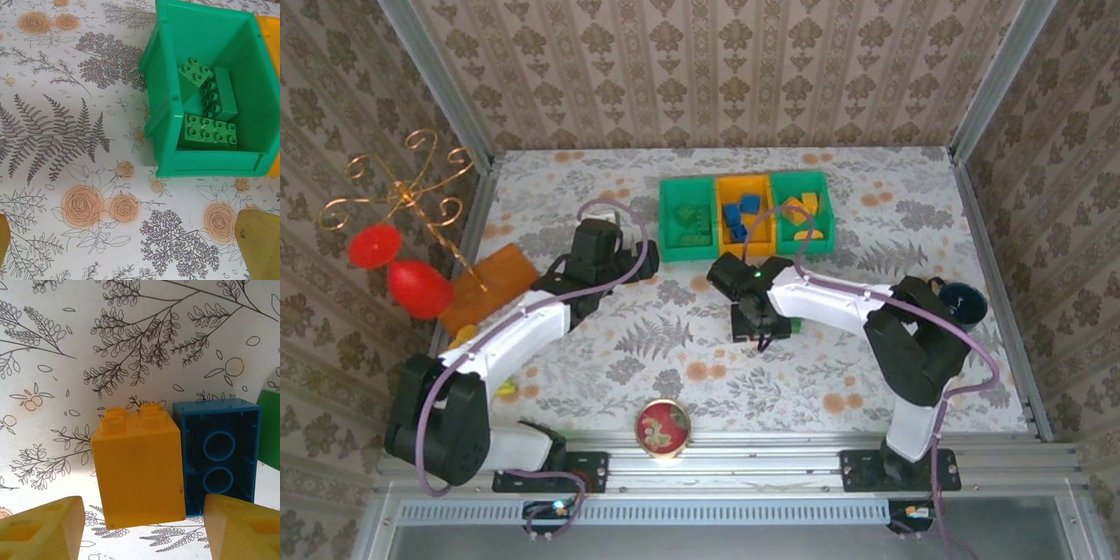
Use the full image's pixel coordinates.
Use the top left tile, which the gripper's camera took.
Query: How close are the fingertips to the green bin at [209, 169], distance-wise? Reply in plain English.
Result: Distance from the fingertips to the green bin at [209, 169]: 0.158 m.
